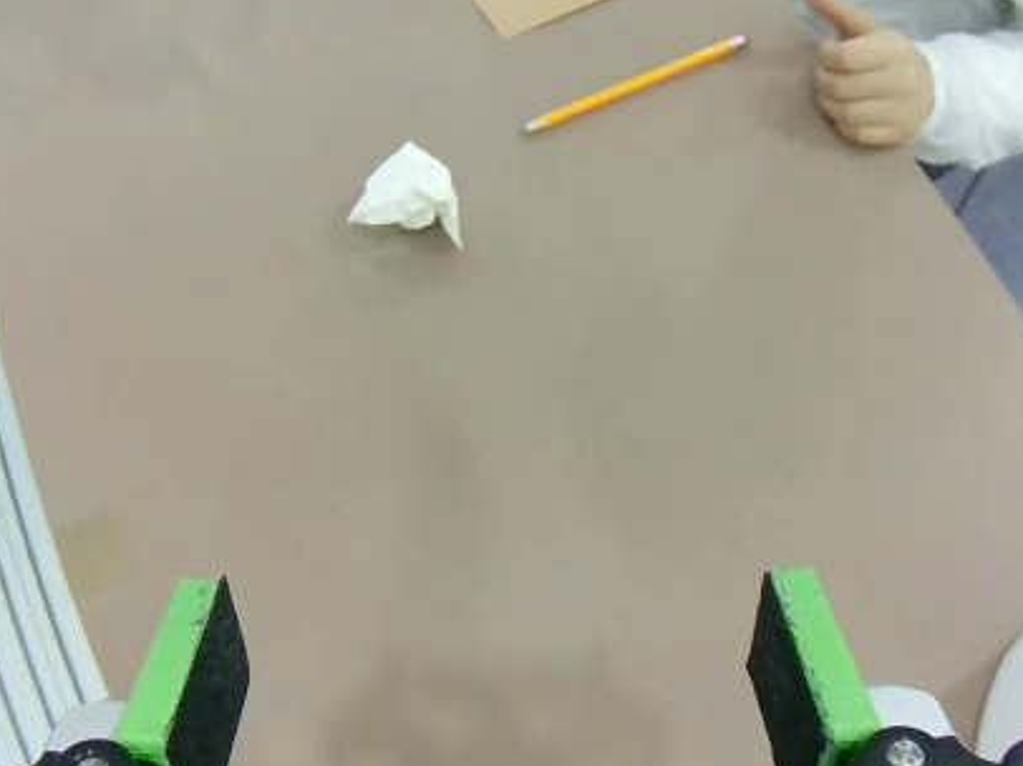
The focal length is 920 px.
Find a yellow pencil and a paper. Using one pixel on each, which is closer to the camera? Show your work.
Yellow pencil: at (721, 51), depth ≈ 60.2 cm
Paper: at (406, 192), depth ≈ 50.6 cm
Depths: 50.6 < 60.2
Closer to the camera: paper
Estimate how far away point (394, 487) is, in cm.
48.2
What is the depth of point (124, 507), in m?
0.47
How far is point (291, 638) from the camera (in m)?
0.45
